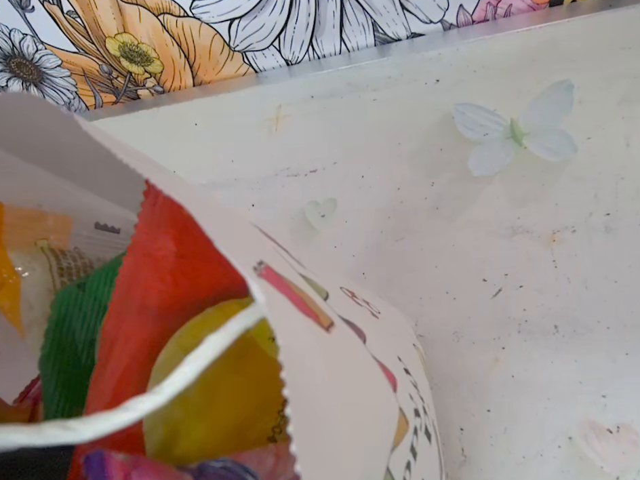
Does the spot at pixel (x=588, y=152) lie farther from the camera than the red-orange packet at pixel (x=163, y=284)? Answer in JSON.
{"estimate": true}
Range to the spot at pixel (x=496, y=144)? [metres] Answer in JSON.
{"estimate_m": 0.410}
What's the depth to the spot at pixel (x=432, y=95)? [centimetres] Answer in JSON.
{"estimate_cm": 46.4}
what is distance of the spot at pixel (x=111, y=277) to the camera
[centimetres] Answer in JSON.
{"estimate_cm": 13.9}
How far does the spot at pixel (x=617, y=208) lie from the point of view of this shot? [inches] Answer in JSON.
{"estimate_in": 13.5}
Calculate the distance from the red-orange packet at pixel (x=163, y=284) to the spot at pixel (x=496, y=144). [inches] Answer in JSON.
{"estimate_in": 14.1}
